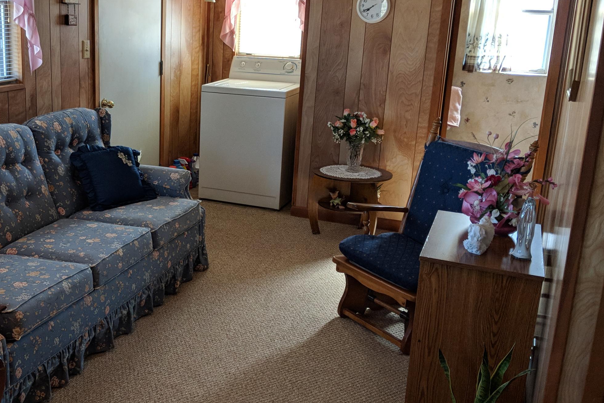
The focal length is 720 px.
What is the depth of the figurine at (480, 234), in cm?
253.4
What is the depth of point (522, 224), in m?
2.439
